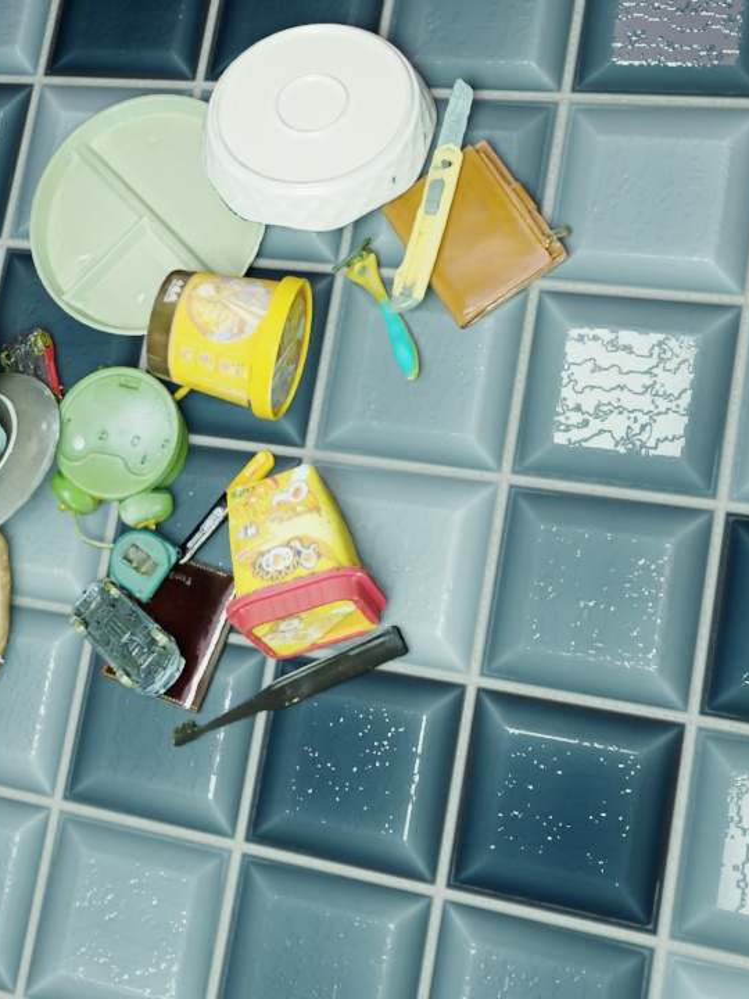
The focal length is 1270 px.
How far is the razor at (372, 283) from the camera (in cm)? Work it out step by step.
Edge pixels: (349, 253), (410, 379)
Actual span parallel to the image plane: about 11.9 cm
Span in pixels = sqrt((410 - 349)^2 + (379 - 253)^2) = 140 px
Depth = focal length * actual span / span in pixels = 1270 * 11.9 / 140 = 108.0 cm
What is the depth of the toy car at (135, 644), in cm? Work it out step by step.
Edge pixels: (81, 595), (171, 685)
Actual span parallel to the image plane: about 10.8 cm
Span in pixels = sqrt((171 - 81)^2 + (685 - 595)^2) = 127 px
Depth = focal length * actual span / span in pixels = 1270 * 10.8 / 127 = 108.0 cm
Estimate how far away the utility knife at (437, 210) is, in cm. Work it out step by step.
Edge pixels: (469, 86), (400, 313)
Actual span parallel to the image plane: about 19.9 cm
Span in pixels = sqrt((469 - 400)^2 + (313 - 86)^2) = 237 px
Depth = focal length * actual span / span in pixels = 1270 * 19.9 / 237 = 106.6 cm
